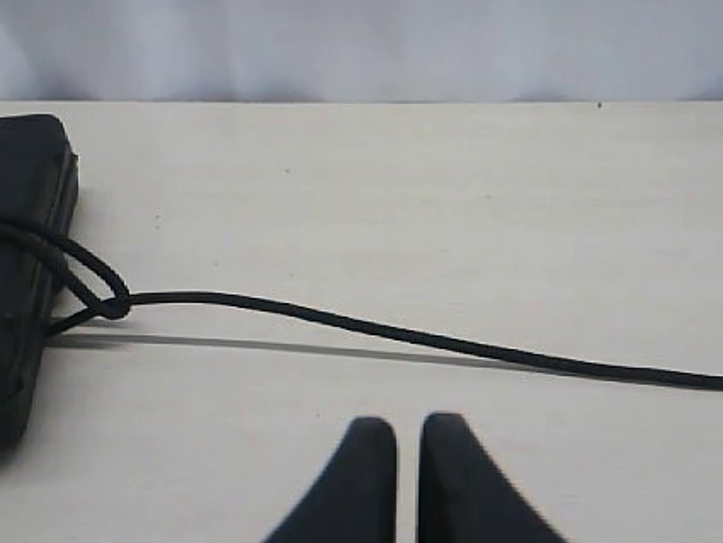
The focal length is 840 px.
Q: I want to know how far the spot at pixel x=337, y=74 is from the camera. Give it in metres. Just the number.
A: 0.705
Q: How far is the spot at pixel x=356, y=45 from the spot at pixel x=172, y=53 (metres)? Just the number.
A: 0.154
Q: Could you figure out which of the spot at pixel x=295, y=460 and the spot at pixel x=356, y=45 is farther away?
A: spot at pixel x=356, y=45
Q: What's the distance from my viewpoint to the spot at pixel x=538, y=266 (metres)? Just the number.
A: 0.498
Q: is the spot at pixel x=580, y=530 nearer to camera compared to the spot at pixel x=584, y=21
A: yep
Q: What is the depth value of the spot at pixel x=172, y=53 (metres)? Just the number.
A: 0.708
